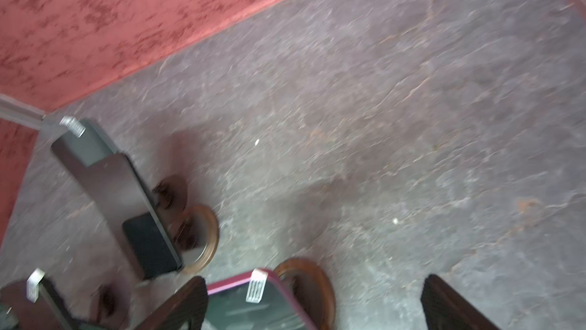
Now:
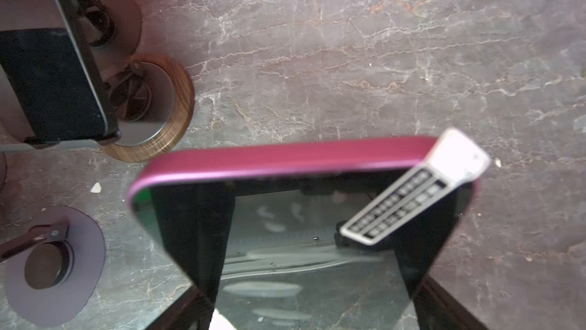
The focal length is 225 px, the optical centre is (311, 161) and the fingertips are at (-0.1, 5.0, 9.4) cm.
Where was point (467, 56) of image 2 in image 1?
[363, 157]
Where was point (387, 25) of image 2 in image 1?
[315, 151]
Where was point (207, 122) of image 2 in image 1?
[228, 239]
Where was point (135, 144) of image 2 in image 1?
[192, 263]
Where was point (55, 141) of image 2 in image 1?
[155, 276]
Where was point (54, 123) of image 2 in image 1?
[154, 268]
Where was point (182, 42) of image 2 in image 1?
[208, 194]
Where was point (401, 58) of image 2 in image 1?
[326, 169]
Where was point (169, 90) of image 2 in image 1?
[205, 225]
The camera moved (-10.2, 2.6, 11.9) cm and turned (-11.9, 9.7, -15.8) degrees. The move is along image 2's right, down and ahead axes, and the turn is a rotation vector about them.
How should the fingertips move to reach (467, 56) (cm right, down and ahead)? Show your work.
Match in image 1: (363, 157)
Lens distortion: small
Without the rotation = (363, 157) rotated by (11.9, -9.7, 15.8) degrees = (331, 120)
Shift in x = 331 - 467 = -136 px
Pixels from centre = 331 - 311 = 20 px
Depth = (focal length * move right - pixels from centre * move ahead) / shift = (225 * (-10.2) - 20 * 11.9) / (-136) = (-2295 - 238) / (-136) = -2533 / (-136) = 18.6 cm
Right of the camera ≈ 12.9 cm
Down from the camera ≈ -8.2 cm
From the fingertips = (right, down, depth) - fingertips = (12.9, -8.2, 18.6) - (-0.1, 5.0, 9.4) = (13.0, -13.2, 9.2) cm
Is that point where the fingertips would close? no
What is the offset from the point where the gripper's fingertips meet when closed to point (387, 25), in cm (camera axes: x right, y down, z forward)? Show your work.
Match in image 1: (315, 151)
Lens distortion: small
Without the rotation = (315, 151) rotated by (11.9, -9.7, 15.8) degrees = (286, 99)
Shift in x = 286 - 387 = -101 px
Pixels from centre = 286 - 311 = -25 px
Depth = (focal length * move right - pixels from centre * move ahead) / shift = (225 * (-10.2) - (-25) * 11.9) / (-101) = (-2295 - (-297.5)) / (-101) = -1997.5 / (-101) = 19.8 cm
Right of the camera ≈ 6.7 cm
Down from the camera ≈ -11.3 cm
From the fingertips = (right, down, depth) - fingertips = (6.7, -11.3, 19.8) - (-0.1, 5.0, 9.4) = (6.8, -16.3, 10.4) cm
Is that point where the fingertips would close? no
